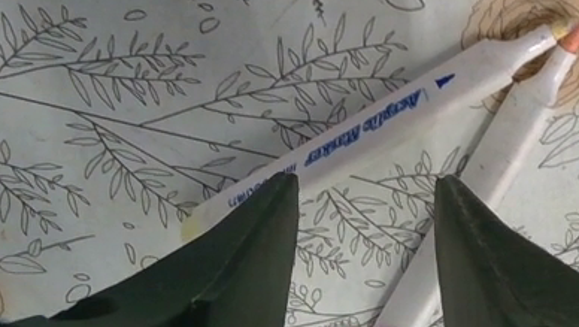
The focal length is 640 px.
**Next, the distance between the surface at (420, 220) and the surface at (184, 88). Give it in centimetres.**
approx. 7.3 cm

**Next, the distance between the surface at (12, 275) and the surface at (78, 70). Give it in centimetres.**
approx. 6.7 cm

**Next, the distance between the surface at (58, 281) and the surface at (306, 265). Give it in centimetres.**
approx. 6.9 cm

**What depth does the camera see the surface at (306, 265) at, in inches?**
approx. 7.3 in

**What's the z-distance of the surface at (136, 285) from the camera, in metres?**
approx. 0.089 m

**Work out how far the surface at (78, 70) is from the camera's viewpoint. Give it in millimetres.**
approx. 159 mm

